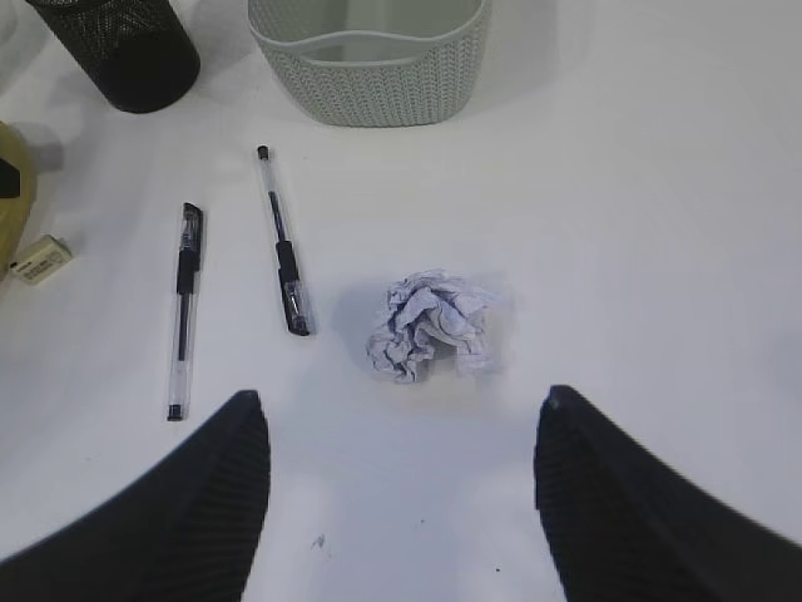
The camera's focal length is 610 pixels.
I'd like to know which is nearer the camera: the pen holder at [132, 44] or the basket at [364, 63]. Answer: The basket.
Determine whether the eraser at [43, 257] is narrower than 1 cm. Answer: No.
